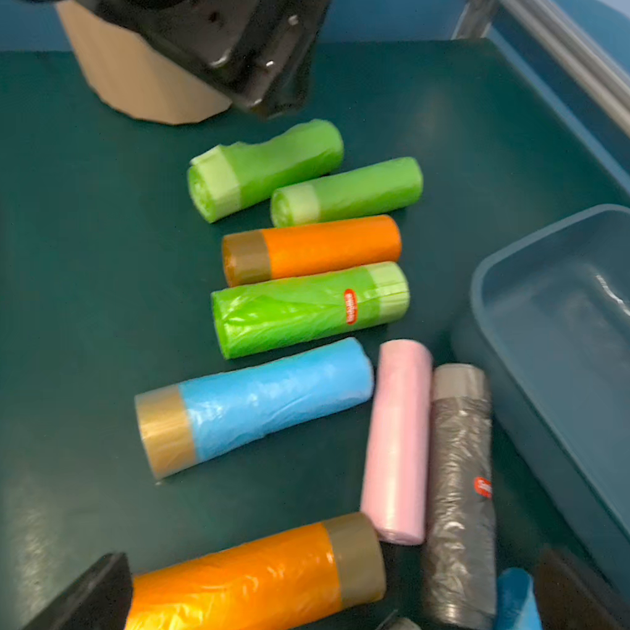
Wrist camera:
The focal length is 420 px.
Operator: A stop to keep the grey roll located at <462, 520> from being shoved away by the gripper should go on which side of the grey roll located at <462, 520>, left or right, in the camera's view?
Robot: right
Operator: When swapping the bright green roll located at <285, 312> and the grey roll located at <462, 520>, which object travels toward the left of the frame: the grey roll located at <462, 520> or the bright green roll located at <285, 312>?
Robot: the grey roll
